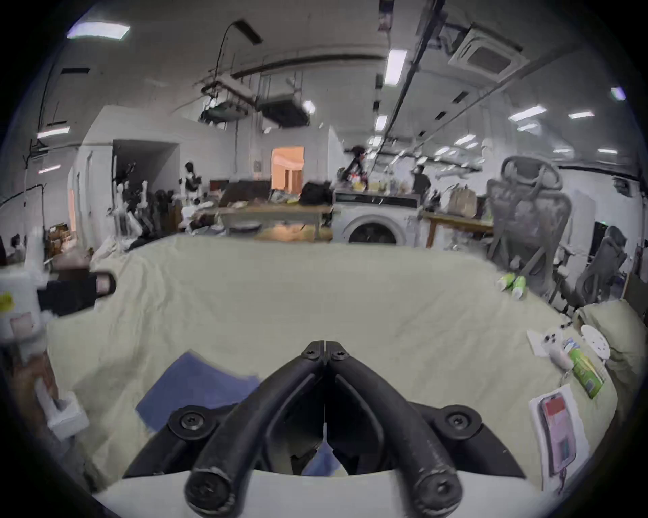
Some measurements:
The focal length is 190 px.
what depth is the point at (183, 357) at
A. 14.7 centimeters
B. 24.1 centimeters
B
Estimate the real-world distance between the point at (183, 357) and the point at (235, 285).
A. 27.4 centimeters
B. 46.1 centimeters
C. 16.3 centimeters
A
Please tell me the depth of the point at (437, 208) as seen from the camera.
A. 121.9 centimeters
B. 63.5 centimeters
A
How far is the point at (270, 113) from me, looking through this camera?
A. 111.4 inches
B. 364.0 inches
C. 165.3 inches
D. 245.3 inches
C
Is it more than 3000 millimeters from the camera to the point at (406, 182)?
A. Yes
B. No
B
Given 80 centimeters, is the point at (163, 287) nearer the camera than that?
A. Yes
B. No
A
